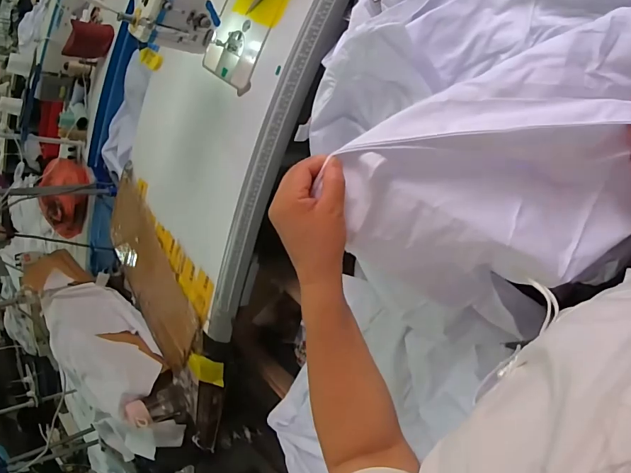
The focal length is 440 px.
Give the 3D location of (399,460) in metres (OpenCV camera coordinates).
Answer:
(0.065, 0.224, 0.390)

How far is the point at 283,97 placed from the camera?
28.55 inches

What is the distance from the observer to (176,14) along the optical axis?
2.083 feet

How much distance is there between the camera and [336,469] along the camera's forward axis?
38.8 cm

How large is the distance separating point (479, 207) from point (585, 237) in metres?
0.173

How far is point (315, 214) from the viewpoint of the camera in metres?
0.366

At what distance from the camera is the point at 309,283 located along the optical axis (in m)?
0.378

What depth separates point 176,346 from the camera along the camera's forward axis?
1087mm

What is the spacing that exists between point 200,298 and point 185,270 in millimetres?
77

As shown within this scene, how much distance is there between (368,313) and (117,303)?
77.6 centimetres

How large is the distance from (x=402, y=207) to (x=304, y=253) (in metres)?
0.108

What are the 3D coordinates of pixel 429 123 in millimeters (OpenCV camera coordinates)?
(107, -108, 396)

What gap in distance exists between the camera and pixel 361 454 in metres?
0.381

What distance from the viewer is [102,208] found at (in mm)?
1467

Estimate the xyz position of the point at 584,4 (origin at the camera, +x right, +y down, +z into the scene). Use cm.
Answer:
(34.4, -31.7, 44.3)

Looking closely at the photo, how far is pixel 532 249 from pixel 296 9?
559 millimetres

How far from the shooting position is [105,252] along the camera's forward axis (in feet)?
5.078
